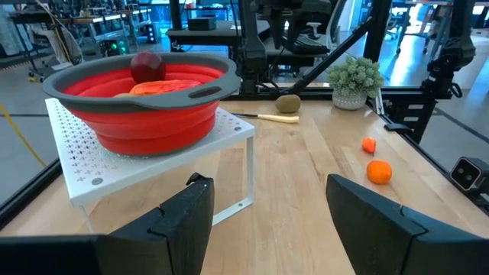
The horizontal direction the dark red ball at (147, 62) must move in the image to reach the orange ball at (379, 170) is right.
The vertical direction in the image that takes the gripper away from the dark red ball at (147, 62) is down.
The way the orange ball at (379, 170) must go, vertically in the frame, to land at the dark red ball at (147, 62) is up.
